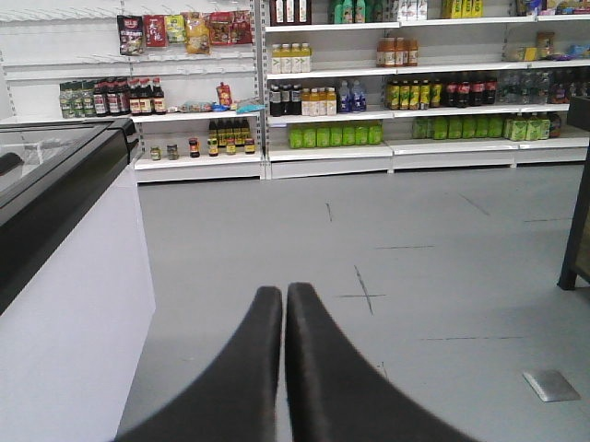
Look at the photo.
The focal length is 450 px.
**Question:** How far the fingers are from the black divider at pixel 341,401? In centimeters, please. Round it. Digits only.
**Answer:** 5

